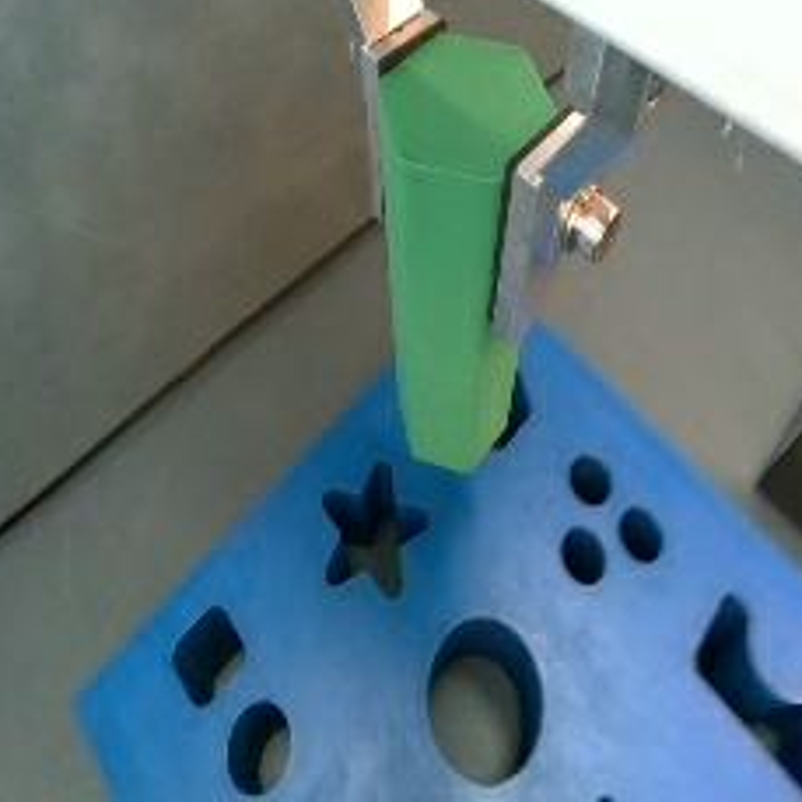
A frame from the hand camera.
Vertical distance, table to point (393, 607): 4.9 centimeters.
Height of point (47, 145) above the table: 9.1 centimeters.
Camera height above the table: 26.6 centimeters.
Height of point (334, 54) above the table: 6.9 centimeters.
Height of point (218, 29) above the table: 9.5 centimeters.
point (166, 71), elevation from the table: 9.2 centimeters.
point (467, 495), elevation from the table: 4.9 centimeters.
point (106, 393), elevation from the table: 1.9 centimeters.
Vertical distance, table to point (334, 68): 6.5 centimeters.
